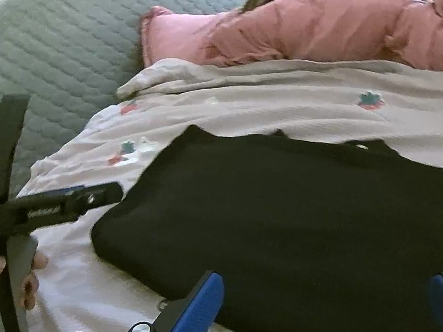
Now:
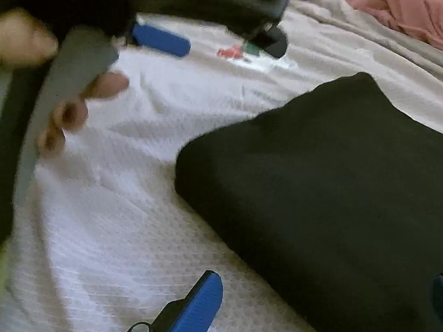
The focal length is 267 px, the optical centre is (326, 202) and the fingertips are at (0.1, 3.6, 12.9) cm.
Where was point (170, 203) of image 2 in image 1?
[99, 264]
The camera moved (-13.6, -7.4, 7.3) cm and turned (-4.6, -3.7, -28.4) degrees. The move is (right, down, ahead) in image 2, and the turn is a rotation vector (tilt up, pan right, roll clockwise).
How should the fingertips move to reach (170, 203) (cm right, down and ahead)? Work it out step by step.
Match in image 1: (99, 264)
Lens distortion: too large to triangulate
Depth ≈ 13.9 cm
Right of the camera ≈ -9.3 cm
Down from the camera ≈ 0.1 cm
Offset = (right, down, depth) - fingertips = (-9.3, 0.1, 13.9) - (0.1, 3.6, 12.9) = (-9.4, -3.5, 1.0) cm
Would the fingertips close on that exact spot? no
